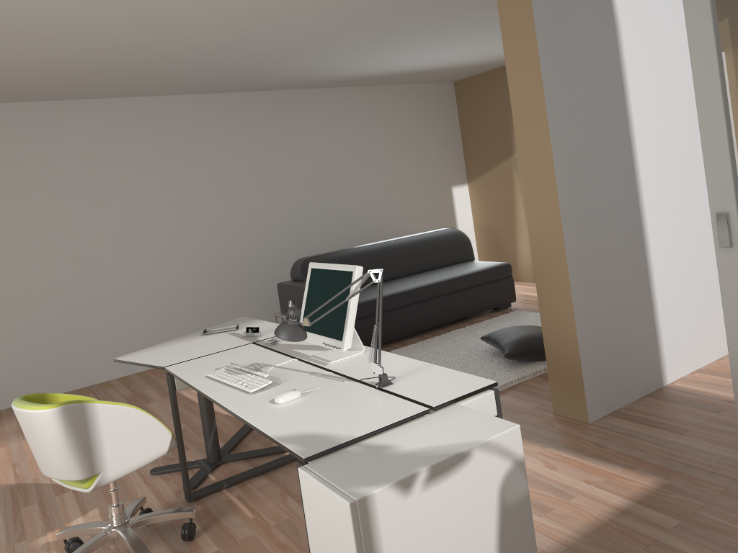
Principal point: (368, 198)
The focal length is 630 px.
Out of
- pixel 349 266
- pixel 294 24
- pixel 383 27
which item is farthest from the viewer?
pixel 383 27

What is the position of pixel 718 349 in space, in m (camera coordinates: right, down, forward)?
(2.31, 1.00, 4.20)

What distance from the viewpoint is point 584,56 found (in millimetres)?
3628

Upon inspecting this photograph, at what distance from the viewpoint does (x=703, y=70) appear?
280cm

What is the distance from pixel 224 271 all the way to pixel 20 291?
1.85 meters

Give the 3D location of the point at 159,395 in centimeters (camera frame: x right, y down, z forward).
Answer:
(-171, 161, 518)

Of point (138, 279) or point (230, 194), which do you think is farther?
point (230, 194)

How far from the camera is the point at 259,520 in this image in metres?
2.95

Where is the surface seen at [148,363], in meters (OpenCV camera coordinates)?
(-1.18, 0.88, 3.38)

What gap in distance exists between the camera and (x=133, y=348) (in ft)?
19.8

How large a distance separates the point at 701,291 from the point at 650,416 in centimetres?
109

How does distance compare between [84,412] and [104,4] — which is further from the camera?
[104,4]

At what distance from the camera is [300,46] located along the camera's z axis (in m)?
5.03

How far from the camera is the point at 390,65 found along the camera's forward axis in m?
6.43

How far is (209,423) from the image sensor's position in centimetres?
363

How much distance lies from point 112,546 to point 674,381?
3.26m

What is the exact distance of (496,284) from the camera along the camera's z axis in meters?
6.37

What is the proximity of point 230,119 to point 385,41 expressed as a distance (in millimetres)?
2163

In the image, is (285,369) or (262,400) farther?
(285,369)

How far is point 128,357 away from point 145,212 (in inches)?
110

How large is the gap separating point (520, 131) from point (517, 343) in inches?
67.3

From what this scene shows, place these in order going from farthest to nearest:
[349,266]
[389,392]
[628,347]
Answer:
[628,347] > [349,266] > [389,392]

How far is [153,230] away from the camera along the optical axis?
6183 millimetres
